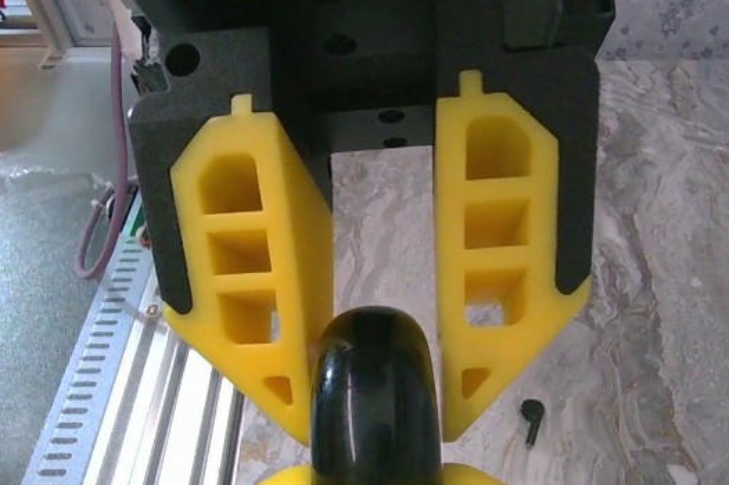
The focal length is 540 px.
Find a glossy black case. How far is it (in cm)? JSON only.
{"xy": [374, 434], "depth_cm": 7.6}
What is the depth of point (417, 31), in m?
0.11
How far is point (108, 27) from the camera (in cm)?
67.6
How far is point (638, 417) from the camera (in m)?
0.38
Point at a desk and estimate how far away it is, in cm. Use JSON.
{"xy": [718, 212], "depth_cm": 50.3}
